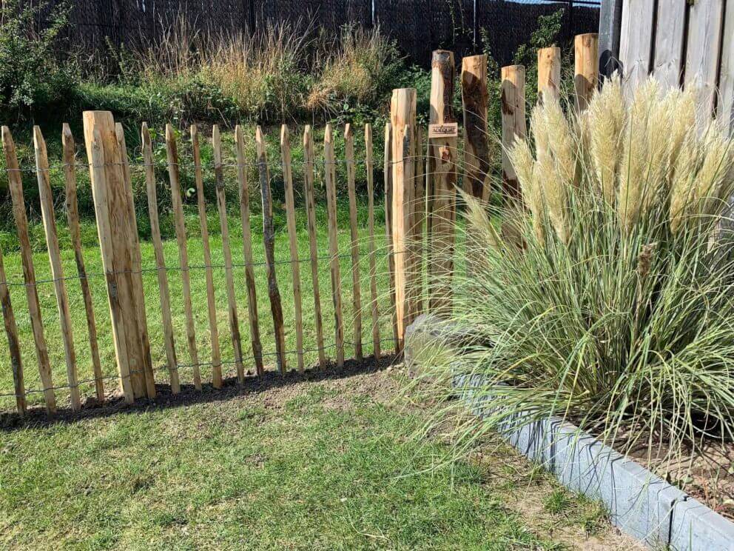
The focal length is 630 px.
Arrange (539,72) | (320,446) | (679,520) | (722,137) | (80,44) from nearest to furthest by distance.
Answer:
(679,520), (722,137), (320,446), (539,72), (80,44)

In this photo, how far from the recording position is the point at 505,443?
2.87 m

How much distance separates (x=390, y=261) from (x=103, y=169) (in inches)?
66.0

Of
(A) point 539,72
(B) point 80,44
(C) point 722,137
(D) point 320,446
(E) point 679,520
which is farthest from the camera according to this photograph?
(B) point 80,44

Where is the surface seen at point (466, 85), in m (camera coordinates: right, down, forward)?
(0.56, -1.06, 3.53)

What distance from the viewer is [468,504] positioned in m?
2.46

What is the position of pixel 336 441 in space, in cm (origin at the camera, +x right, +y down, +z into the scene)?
(-15, 79, 299)

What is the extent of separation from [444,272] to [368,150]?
0.84 m

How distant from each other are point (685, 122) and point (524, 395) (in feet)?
3.99

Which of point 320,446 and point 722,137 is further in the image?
point 320,446

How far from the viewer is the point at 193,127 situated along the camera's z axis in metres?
3.22

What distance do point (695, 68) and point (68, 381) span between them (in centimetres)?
382

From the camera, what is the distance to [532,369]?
2.72 meters

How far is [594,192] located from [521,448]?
3.77 feet

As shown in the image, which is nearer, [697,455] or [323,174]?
[697,455]

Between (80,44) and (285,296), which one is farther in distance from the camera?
(80,44)

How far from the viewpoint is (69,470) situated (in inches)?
111

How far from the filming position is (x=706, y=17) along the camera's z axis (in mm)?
3271

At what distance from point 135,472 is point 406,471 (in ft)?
3.95

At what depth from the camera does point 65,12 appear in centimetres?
929

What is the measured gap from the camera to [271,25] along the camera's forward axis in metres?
10.7

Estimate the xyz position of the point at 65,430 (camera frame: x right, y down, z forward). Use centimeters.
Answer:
(-153, 79, 319)

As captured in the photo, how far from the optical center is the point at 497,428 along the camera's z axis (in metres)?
2.81
